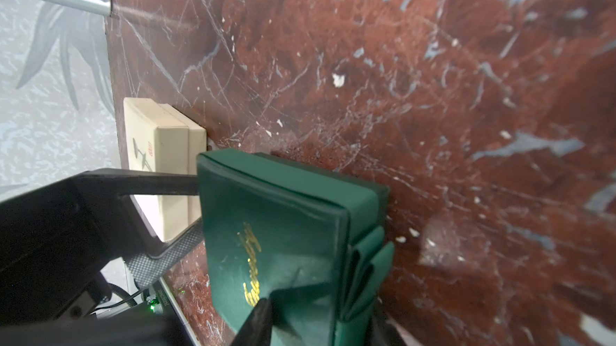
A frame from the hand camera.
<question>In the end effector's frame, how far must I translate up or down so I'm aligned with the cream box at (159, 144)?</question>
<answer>up by 1.3 in</answer>
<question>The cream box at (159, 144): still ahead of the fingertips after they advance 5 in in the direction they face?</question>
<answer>no</answer>
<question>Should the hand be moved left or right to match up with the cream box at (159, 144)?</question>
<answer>left</answer>
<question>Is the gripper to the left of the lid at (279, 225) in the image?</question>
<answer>no</answer>
